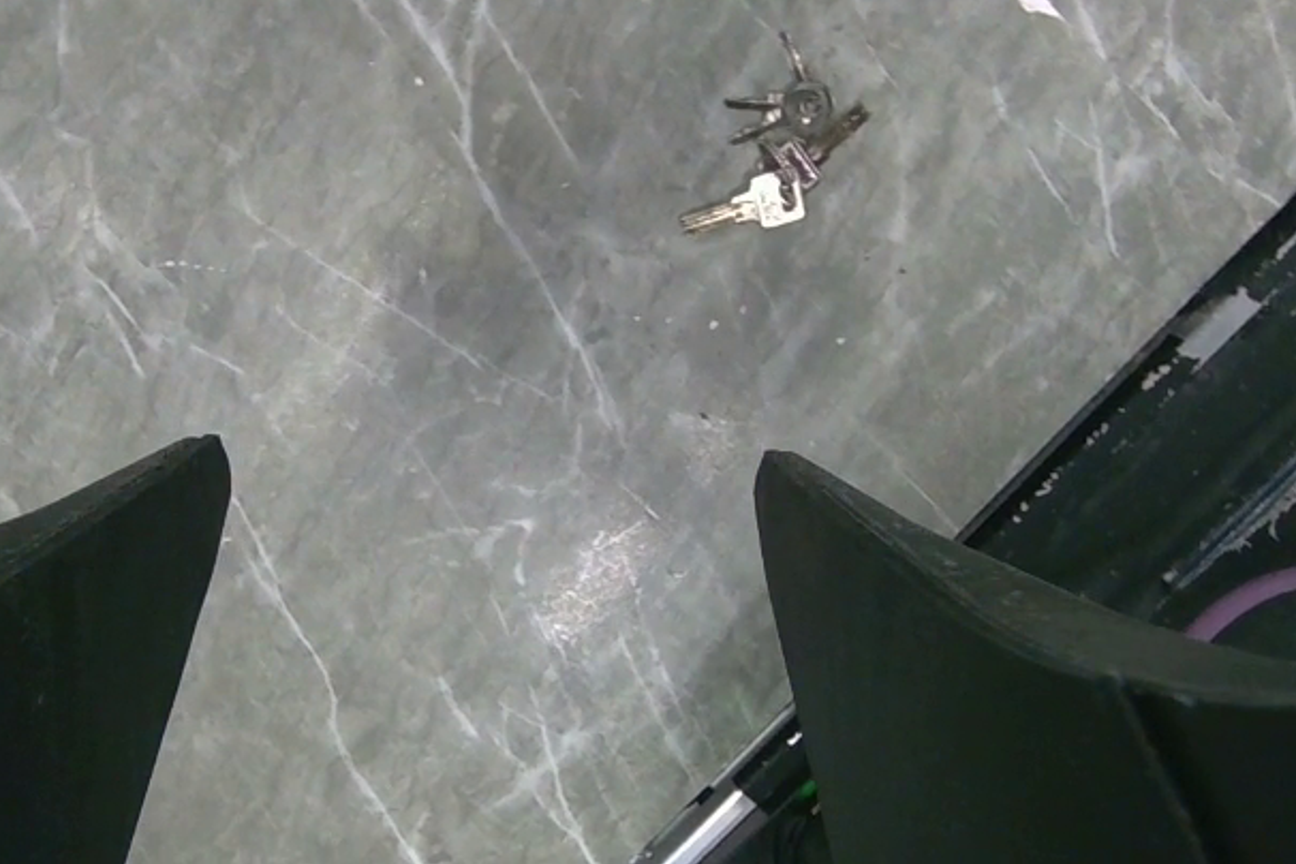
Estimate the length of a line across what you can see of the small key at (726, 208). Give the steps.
Physical size ≈ 4.1 cm
Edges: (681, 218), (803, 193)
Apparent size = √((803 - 681)² + (218 - 193)²) = 125 px
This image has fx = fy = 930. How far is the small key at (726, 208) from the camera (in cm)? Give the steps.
Distance from the camera = focal length · physical size / apparent size = 930 · 4.1 / 125 = 30.5 cm
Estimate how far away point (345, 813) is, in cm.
33.9
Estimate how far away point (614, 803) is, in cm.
34.1
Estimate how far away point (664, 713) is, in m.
0.336
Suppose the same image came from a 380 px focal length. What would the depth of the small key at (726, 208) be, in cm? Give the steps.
Distance from the camera = focal length · physical size / apparent size = 380 · 4.1 / 125 = 12.5 cm
